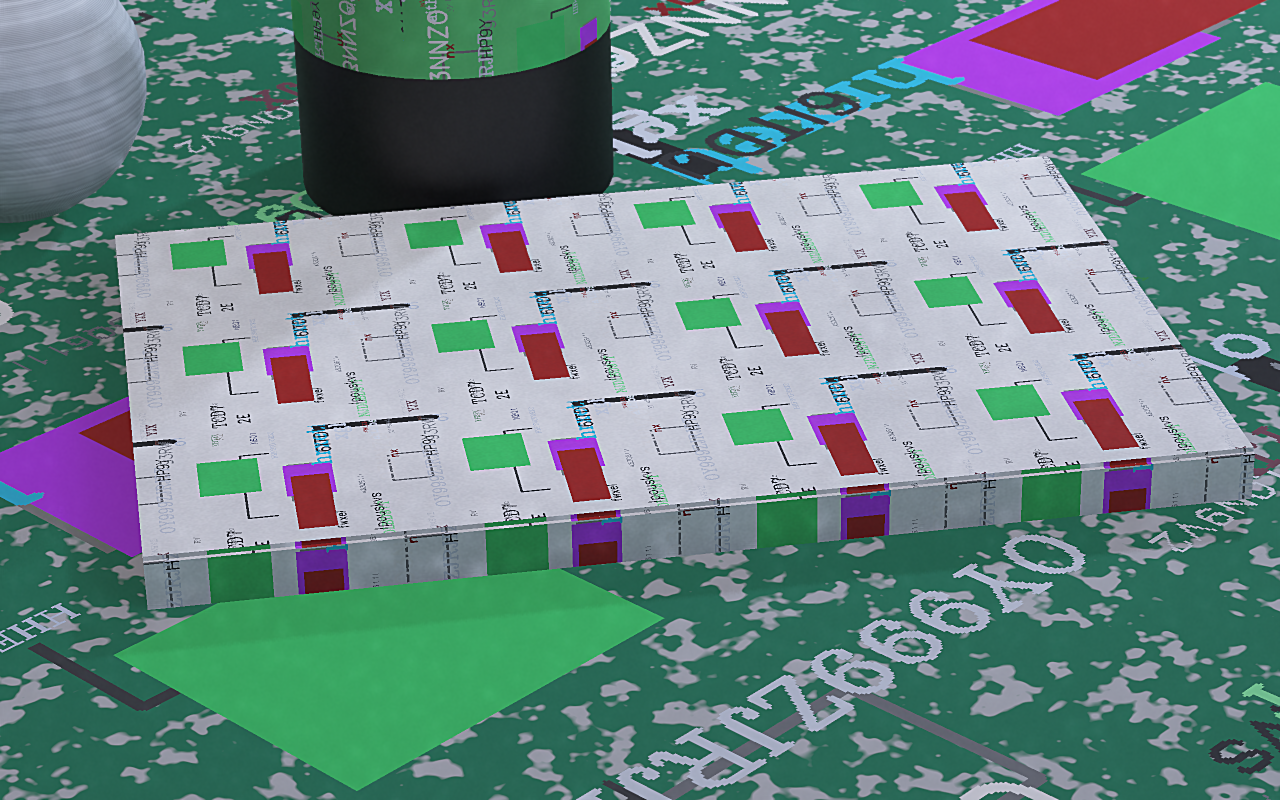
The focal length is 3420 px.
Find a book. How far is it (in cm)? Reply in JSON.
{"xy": [646, 380], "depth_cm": 71.3}
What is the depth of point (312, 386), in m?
0.71
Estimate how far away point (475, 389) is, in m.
0.71
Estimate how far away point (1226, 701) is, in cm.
62.0
